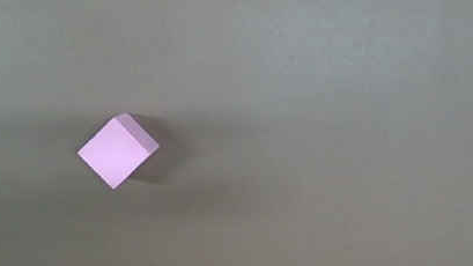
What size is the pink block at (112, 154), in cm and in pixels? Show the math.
True size ≈ 7.5 cm
Endpoints: (95, 172), (141, 127)
Size in the image = √((141 - 95)² + (172 - 127)²) = 64 px
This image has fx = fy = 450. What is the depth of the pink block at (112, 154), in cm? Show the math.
Distance = focal length · true size / size in the image = 450 · 7.5 / 64 = 52.7 cm
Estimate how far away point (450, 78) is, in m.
0.573
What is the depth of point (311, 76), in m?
0.568
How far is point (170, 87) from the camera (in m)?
0.564
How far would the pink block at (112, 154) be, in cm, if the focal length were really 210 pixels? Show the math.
Distance = focal length · true size / size in the image = 210 · 7.5 / 64 = 24.6 cm
